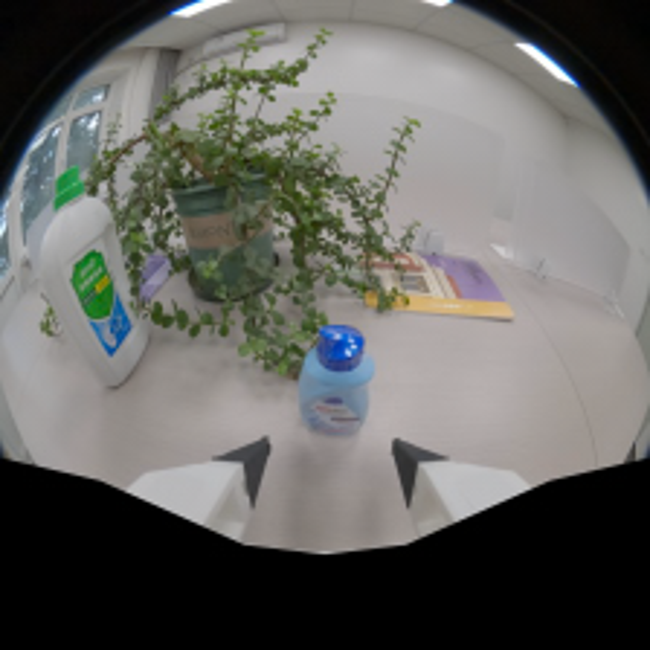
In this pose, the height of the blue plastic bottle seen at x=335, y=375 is 0.11m.
